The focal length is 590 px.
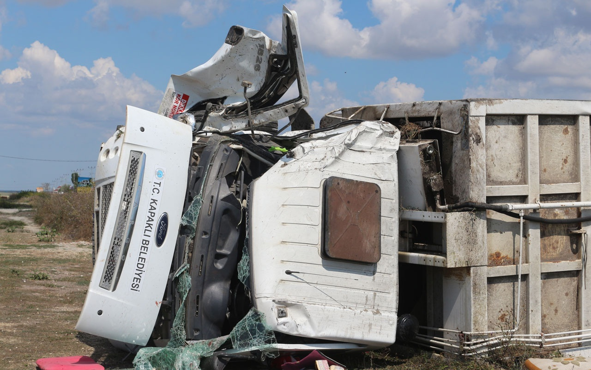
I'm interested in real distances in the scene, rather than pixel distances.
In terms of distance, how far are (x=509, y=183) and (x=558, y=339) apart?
1.28 metres

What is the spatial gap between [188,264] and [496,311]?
235 centimetres

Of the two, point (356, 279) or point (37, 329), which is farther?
point (37, 329)

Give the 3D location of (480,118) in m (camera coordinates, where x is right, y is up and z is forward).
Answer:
(1.39, 0.50, 4.42)

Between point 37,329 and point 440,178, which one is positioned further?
point 37,329

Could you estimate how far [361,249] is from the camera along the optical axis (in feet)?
13.5

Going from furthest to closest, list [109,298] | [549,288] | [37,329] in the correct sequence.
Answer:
1. [37,329]
2. [549,288]
3. [109,298]

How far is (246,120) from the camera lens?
5328mm

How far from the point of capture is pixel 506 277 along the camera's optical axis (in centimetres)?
451

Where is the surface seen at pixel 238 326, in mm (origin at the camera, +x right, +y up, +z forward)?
(-389, -965, 4012)

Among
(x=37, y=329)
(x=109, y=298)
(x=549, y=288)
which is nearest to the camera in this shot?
(x=109, y=298)

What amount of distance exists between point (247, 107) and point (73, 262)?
645 cm

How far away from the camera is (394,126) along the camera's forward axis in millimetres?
4605

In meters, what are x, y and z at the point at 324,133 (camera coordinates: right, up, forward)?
(0.25, 0.43, 4.95)

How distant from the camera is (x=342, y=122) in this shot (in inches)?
190

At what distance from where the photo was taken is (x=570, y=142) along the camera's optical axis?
479 cm

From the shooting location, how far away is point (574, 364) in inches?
165

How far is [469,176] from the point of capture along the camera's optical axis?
436cm

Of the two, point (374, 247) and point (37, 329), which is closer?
point (374, 247)

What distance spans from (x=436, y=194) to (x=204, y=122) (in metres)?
2.07

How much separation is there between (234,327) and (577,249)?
2840mm

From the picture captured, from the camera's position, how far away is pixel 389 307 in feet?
14.0

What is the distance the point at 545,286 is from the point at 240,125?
9.48ft
